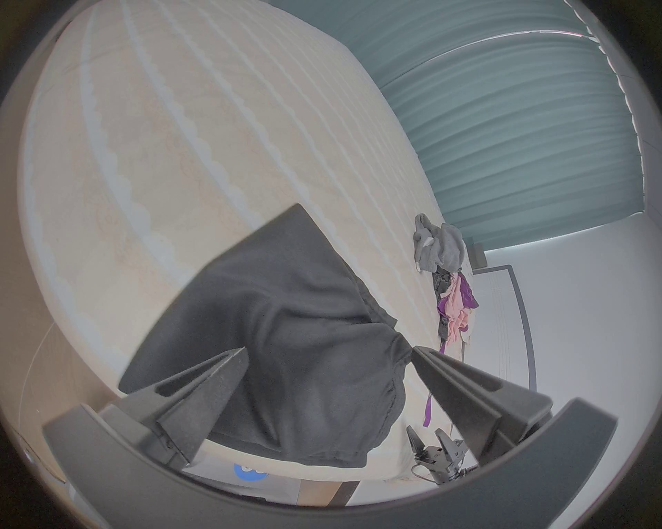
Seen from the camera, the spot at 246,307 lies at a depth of 5.0 in.
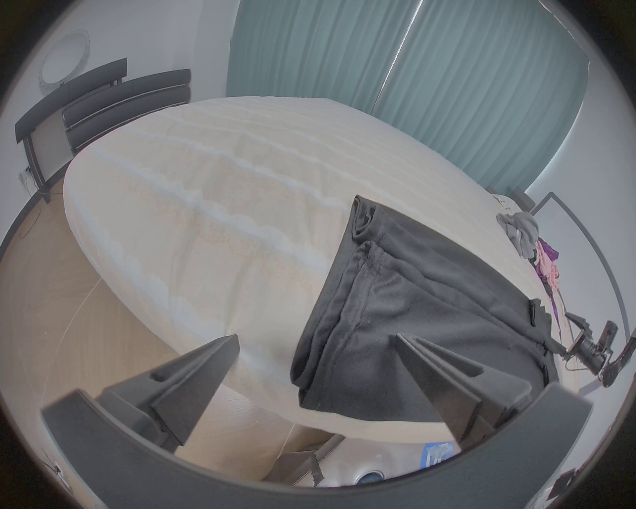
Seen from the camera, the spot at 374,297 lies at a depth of 4.6 in.
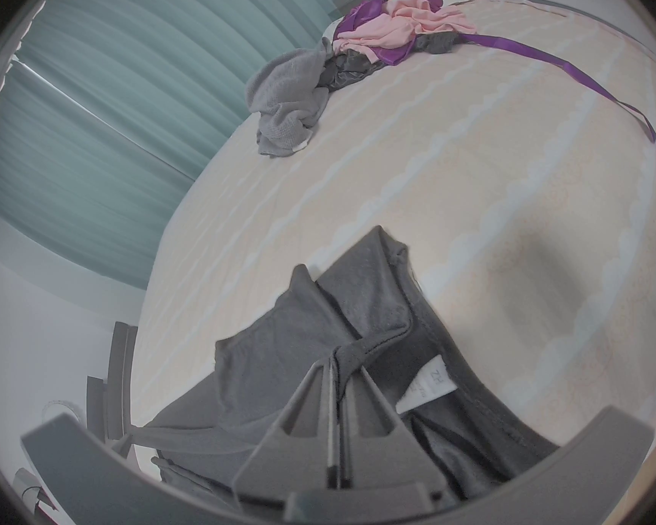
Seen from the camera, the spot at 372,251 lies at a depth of 4.9 in.
